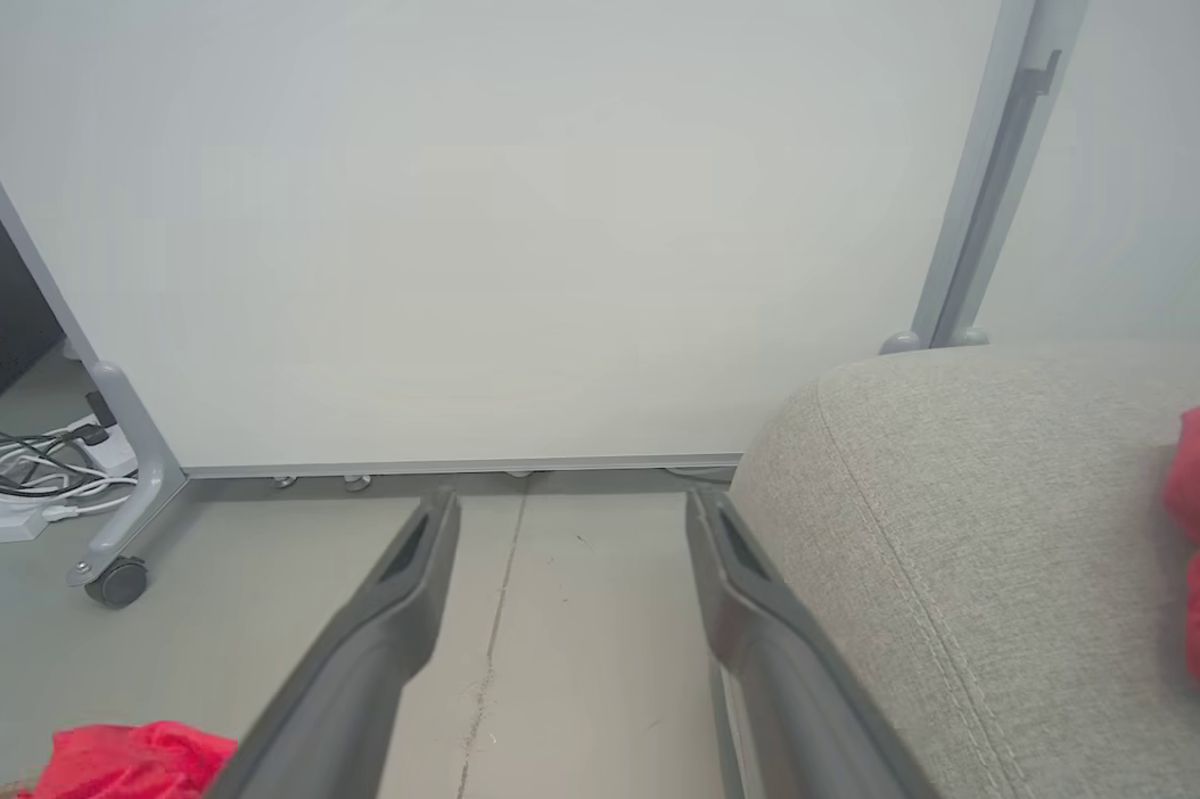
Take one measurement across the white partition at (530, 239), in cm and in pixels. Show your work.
Physical size: about 95.3 cm
Edge pixels: (33, 239), (936, 239)
Size in pixels = 936 - 33 = 903 px
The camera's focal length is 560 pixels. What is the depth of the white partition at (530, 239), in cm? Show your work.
Depth = focal length * physical size / size in pixels = 560 * 95.3 / 903 = 59.1 cm
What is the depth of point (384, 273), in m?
0.599
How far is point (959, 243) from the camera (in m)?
0.562
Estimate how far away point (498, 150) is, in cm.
52.4
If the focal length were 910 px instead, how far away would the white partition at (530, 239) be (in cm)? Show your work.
Depth = focal length * physical size / size in pixels = 910 * 95.3 / 903 = 96.0 cm
